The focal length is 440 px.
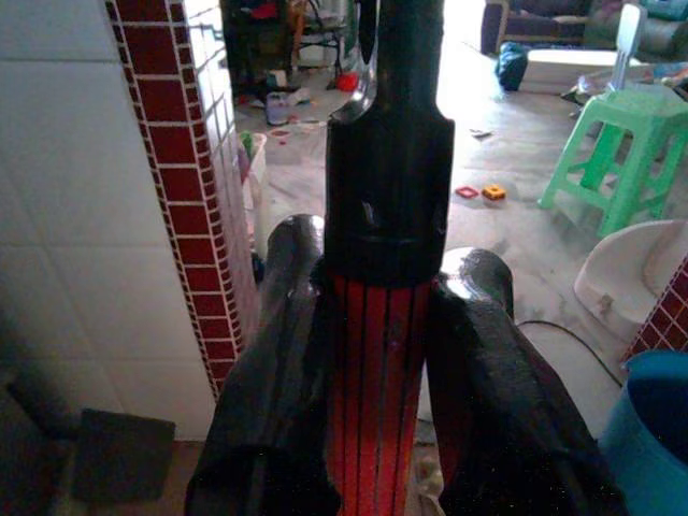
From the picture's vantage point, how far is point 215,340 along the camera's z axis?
659 millimetres

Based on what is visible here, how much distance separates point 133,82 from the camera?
1.443 feet

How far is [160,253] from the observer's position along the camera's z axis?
0.575m

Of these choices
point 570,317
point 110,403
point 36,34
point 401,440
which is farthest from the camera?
point 570,317

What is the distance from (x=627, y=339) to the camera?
1.043m

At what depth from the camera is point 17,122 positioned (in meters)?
0.472

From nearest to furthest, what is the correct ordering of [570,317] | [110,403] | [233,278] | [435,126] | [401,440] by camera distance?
1. [435,126]
2. [401,440]
3. [233,278]
4. [110,403]
5. [570,317]

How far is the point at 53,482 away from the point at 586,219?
1.598 metres

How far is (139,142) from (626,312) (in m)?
1.112

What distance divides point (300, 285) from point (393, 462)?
5.1cm

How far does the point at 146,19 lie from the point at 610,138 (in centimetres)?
159.7

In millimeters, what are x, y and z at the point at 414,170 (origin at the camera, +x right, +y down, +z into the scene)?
(10, -13, 67)

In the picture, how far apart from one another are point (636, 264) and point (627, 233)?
0.097 m

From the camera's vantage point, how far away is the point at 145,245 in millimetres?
568

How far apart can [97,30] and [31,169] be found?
193mm

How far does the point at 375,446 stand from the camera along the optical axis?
0.091 m

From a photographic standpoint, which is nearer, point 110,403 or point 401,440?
point 401,440

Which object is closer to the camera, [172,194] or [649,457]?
[172,194]

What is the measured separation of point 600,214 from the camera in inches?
59.95

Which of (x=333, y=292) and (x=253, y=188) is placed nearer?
(x=333, y=292)

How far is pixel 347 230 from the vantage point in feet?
0.250

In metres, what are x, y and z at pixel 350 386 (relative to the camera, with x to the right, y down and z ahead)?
(0.001, 0.025, 0.085)

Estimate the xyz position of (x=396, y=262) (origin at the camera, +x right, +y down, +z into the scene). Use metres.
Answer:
(0.008, 0.001, 0.075)
